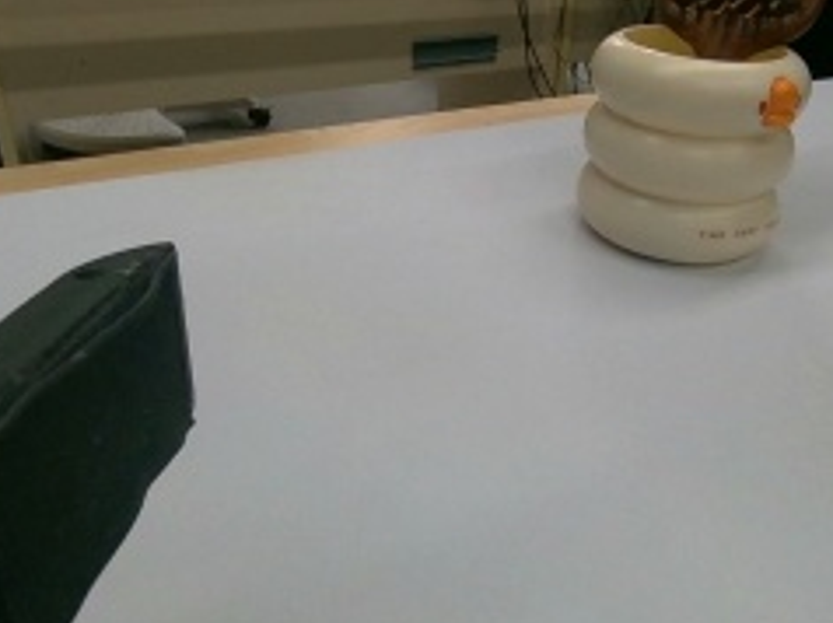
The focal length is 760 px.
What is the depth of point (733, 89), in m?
0.33
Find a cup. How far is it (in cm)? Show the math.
Position in the image: (687, 145)
Opposite edges: (671, 262), (702, 57)
Span in pixels = √((702 − 671)² + (262 − 57)²) = 207 px
Physical span ≈ 9.7 cm
Depth = focal length × physical span / span in pixels = 760 × 9.7 / 207 = 35.6 cm
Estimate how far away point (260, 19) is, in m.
1.46
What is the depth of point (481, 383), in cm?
28.4
